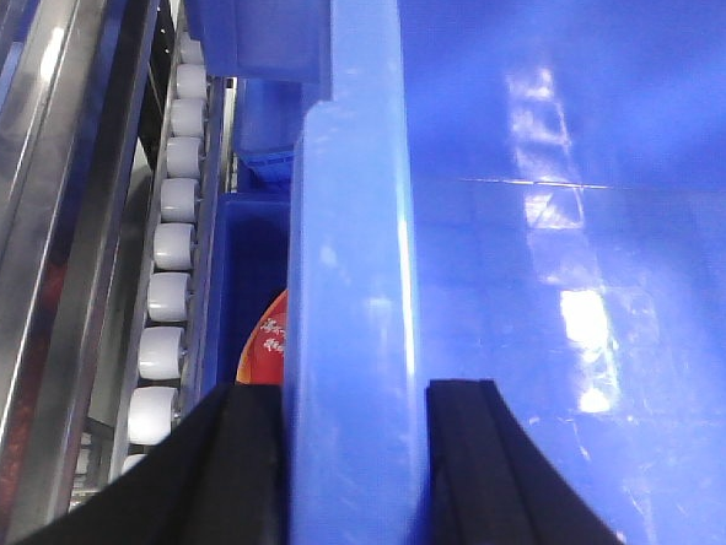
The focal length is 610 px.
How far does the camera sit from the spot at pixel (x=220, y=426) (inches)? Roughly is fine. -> 4
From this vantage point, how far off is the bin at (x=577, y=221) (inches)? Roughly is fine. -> 13
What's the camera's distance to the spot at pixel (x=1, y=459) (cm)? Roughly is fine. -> 30
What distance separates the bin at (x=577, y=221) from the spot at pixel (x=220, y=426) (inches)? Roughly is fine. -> 11
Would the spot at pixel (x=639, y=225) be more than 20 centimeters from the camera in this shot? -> Yes
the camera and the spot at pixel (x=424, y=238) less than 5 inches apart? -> No
